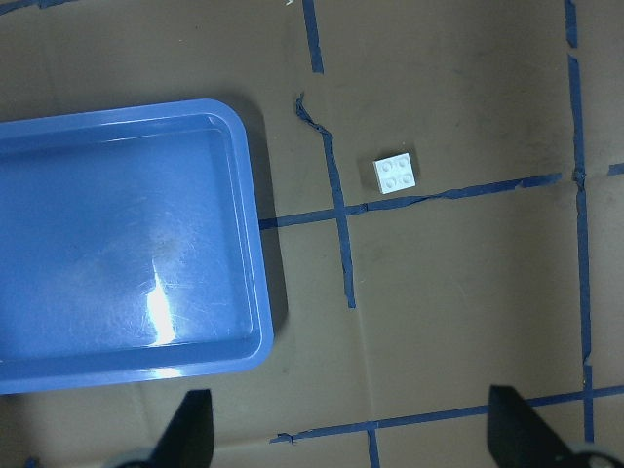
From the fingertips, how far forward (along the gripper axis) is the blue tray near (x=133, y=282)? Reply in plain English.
Counting only the direction the gripper points, the blue tray near (x=133, y=282) is ahead of the jaw tips by 306 millimetres.
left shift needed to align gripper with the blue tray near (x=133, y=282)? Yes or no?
yes
